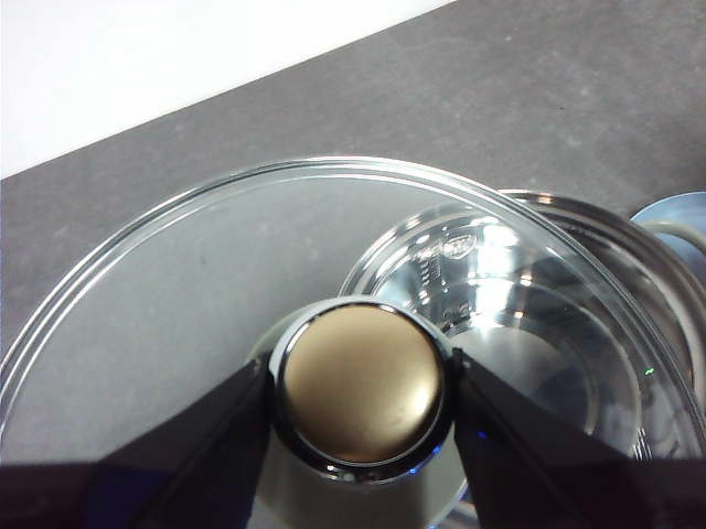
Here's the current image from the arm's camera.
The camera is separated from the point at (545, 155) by 58 centimetres.
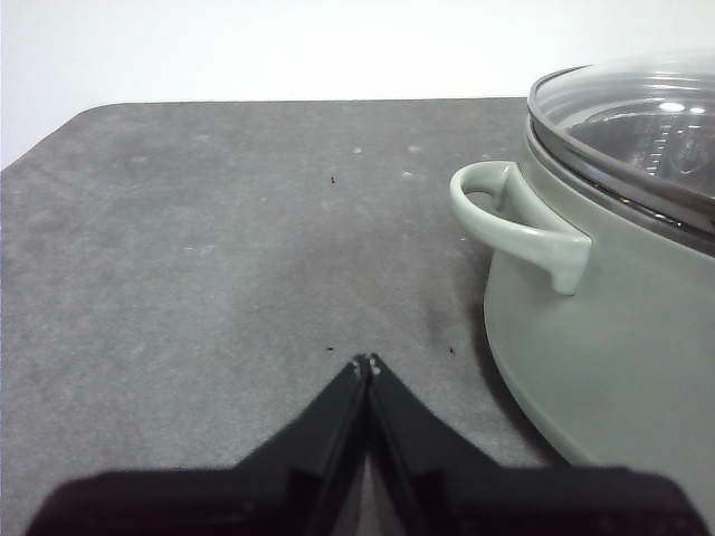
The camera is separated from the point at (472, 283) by 36 centimetres.
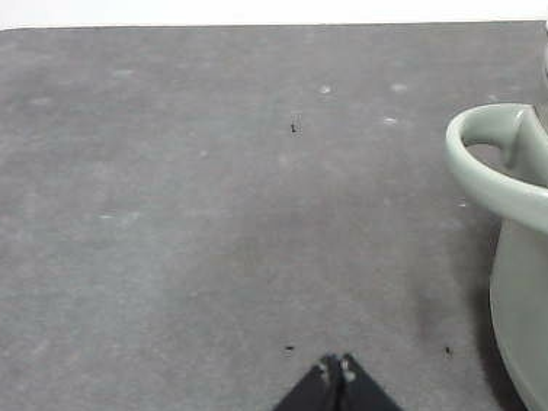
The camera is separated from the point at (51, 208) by 43 centimetres.
